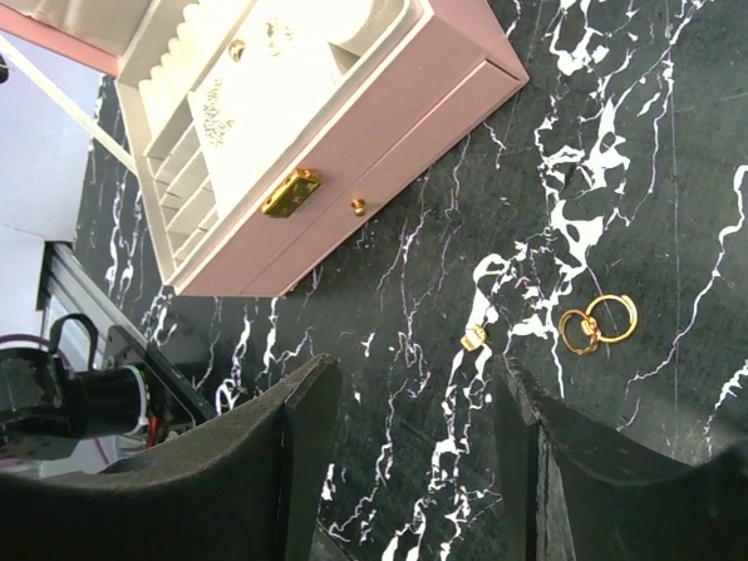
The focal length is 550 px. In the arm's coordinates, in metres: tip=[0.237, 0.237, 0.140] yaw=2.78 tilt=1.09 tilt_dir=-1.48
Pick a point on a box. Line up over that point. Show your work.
Box: pixel (300, 97)
Going straight down, the gripper lands at: (598, 352)
Offset right in the picture ≈ -0.109 m
Offset up in the picture ≈ 0.120 m
Picture right, in the arm's axes = (cos(yaw), sin(yaw)) = (cos(2.78), sin(2.78)) = (-0.935, 0.354)
Picture up, in the arm's axes = (-sin(yaw), cos(yaw)) = (-0.354, -0.935)
Move = offset right × picture right + offset up × picture up = -0.109 × (-0.935, 0.354) + 0.120 × (-0.354, -0.935) = (0.059, -0.151) m
New position = tip + move = (0.237, 0.237) + (0.059, -0.151) = (0.296, 0.086) m
Distance to move = √(0.059² + (-0.151)²) = 0.162 m
Lined up before moving (within 0.02 m)? 0.162 ≥ 0.02, so no
